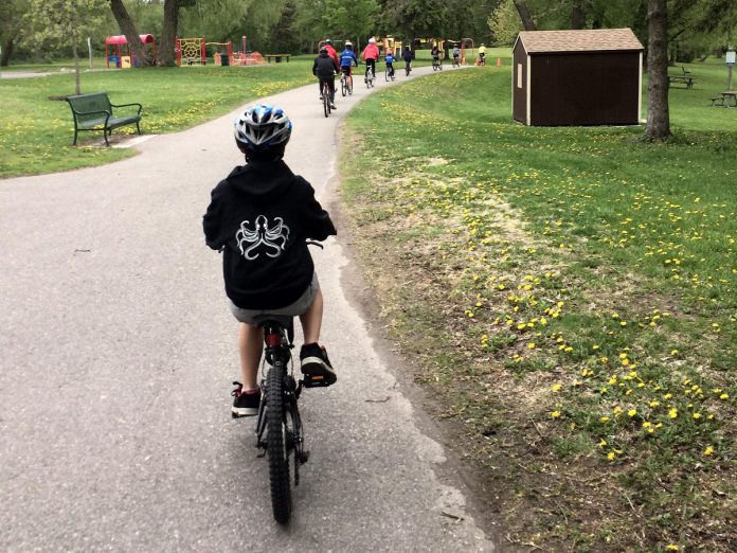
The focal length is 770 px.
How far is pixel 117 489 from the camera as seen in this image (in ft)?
12.4

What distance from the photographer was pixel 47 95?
97.8 feet

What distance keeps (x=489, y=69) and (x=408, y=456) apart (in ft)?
173

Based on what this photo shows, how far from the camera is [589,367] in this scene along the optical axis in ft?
16.5

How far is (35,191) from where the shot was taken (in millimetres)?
11406

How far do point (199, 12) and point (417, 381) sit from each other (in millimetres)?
45209

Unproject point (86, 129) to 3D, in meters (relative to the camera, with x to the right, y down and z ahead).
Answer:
(-5.81, -3.02, 15.93)

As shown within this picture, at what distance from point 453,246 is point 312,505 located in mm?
4719

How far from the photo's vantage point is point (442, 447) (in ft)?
13.8

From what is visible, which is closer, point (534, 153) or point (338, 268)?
point (338, 268)

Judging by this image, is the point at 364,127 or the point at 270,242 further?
the point at 364,127

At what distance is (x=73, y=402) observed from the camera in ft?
15.5

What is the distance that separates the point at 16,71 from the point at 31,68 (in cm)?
633

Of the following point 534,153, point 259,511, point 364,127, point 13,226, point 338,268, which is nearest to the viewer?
point 259,511

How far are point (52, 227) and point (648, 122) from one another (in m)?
13.6

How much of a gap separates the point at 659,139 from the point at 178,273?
44.4 feet

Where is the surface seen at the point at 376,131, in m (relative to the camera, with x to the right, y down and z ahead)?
(0.18, -3.26, 17.47)

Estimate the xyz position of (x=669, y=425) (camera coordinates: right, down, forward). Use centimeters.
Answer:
(166, 82, 426)

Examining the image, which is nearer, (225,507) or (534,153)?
(225,507)

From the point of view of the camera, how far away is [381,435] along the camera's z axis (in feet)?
14.2

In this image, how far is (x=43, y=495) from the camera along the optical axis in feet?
12.2

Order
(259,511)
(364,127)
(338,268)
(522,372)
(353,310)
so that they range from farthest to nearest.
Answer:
(364,127) > (338,268) > (353,310) > (522,372) > (259,511)

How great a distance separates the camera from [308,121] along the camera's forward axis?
20203 mm
